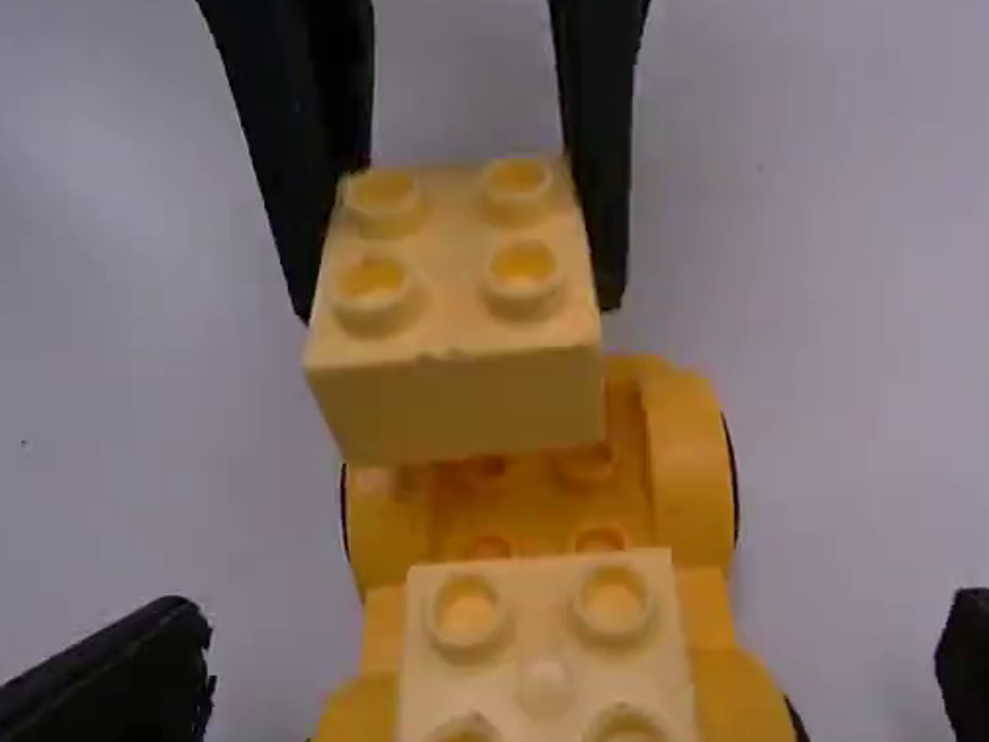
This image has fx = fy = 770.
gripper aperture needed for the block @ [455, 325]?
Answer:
3.2 cm.
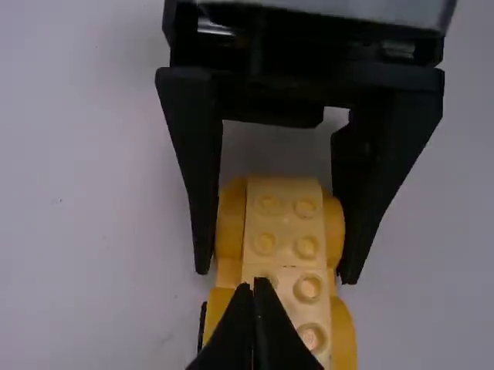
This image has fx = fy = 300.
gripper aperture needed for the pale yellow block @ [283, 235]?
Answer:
2.9 cm.
